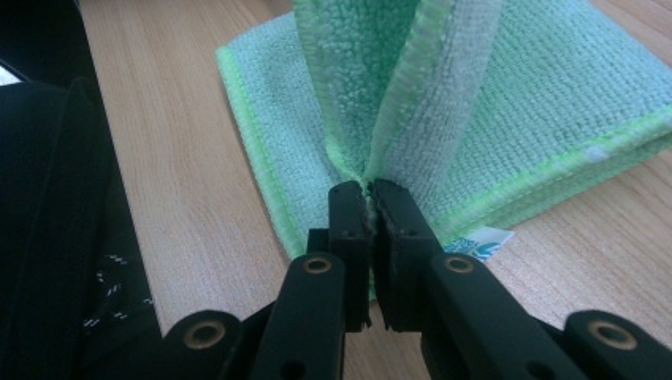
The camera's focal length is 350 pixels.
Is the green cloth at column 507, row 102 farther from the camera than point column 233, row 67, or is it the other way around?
point column 233, row 67

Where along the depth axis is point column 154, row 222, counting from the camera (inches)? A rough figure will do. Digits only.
5

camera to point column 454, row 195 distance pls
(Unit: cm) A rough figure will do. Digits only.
9

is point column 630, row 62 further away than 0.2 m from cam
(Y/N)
N.

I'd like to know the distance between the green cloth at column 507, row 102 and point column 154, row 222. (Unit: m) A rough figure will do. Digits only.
0.13

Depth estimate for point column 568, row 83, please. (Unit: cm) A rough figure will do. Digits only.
9

